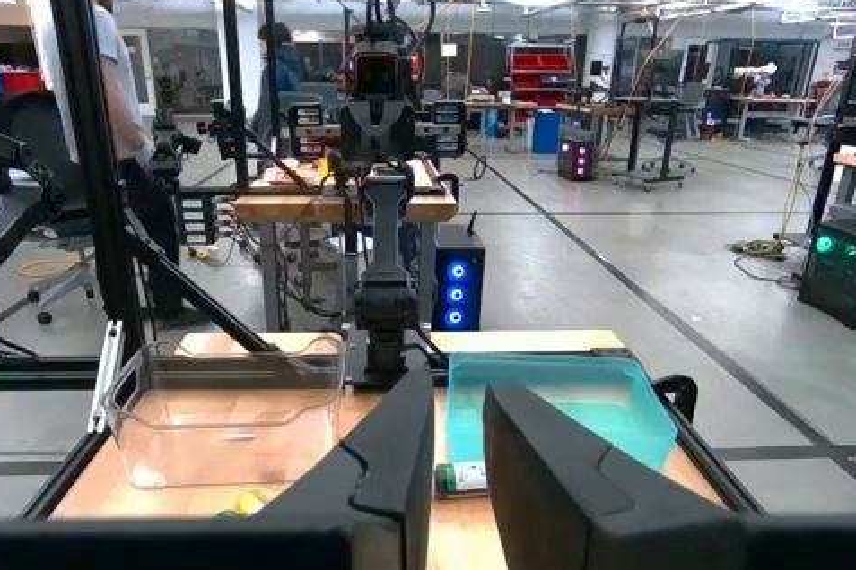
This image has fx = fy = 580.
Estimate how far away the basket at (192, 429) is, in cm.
60.8
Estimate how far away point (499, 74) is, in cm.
566.3
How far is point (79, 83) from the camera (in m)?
0.68
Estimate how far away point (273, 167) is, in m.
2.52
